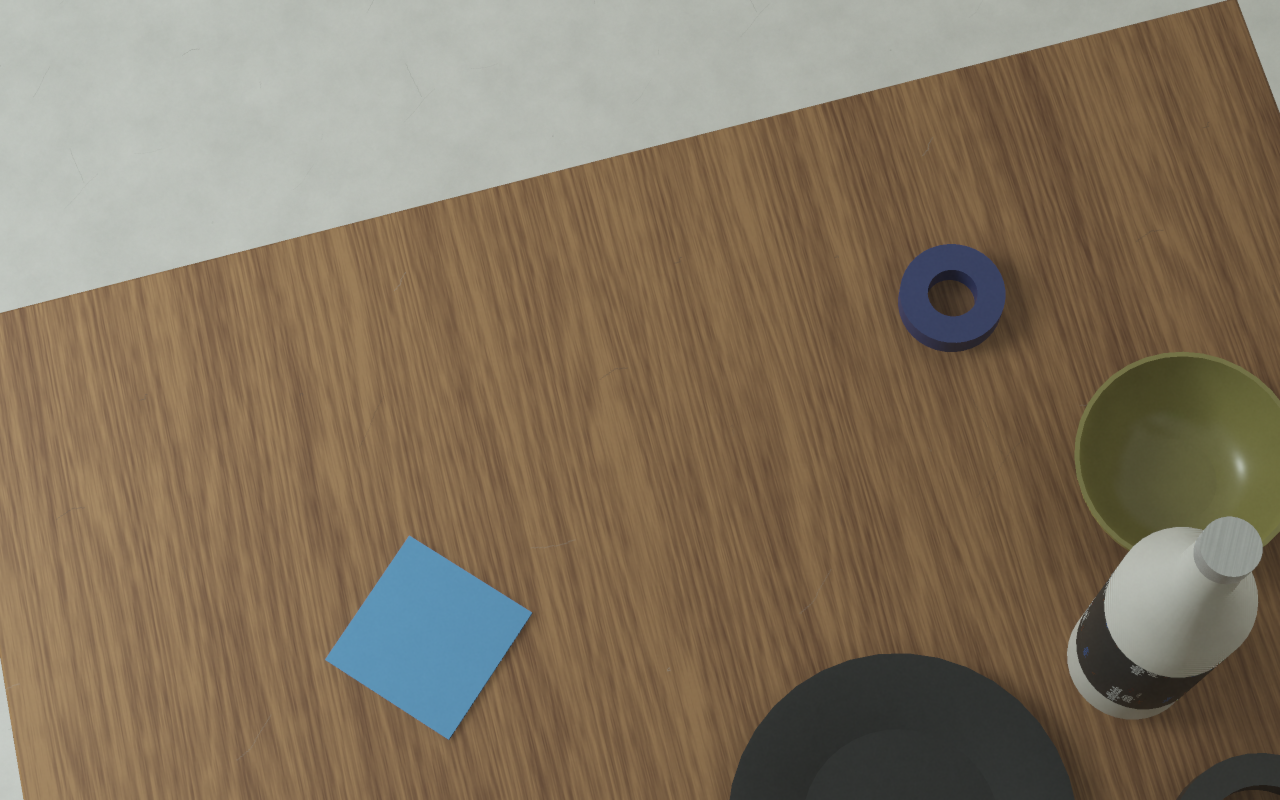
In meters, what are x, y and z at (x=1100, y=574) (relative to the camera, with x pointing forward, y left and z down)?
(1.351, -0.288, 0.109)

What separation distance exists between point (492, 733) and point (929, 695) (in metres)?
0.271

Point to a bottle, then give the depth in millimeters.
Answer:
[1166, 617], 1123 millimeters

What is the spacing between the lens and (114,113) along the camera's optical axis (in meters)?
2.323

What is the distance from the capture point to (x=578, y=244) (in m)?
1.434

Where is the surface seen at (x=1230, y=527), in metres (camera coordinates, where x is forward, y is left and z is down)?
(1.050, -0.287, 0.062)

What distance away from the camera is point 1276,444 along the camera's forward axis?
1.334 metres

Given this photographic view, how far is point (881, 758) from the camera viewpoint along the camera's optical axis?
1320 mm

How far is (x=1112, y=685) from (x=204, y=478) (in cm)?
58.7

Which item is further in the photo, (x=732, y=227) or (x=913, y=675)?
(x=732, y=227)

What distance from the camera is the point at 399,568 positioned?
137.2 cm

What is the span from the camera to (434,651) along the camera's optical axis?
135.5 cm

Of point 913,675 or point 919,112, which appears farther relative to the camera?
point 919,112

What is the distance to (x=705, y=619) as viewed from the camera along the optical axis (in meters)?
1.355

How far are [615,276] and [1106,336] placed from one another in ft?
1.057

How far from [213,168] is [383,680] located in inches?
42.40

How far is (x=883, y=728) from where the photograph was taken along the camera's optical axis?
1.325 meters
